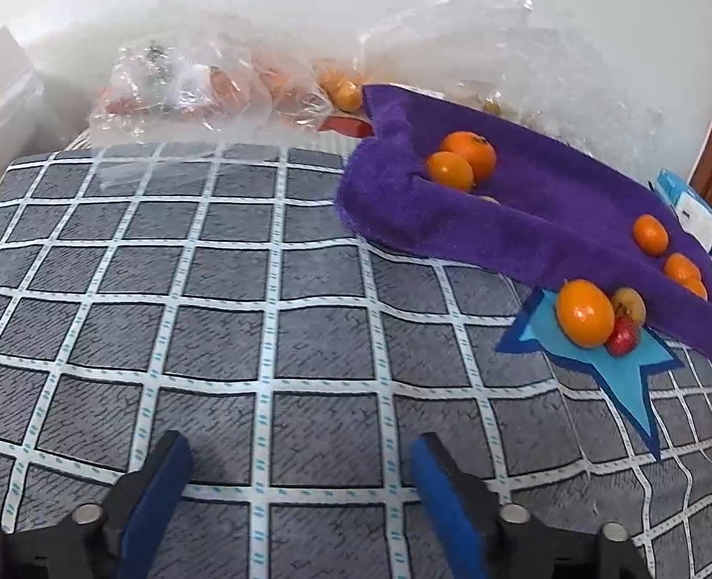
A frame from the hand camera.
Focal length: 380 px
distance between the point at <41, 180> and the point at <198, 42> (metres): 0.179
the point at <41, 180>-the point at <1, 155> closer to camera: point at <41, 180>
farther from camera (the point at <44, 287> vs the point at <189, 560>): point at <44, 287>
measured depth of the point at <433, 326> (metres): 0.166
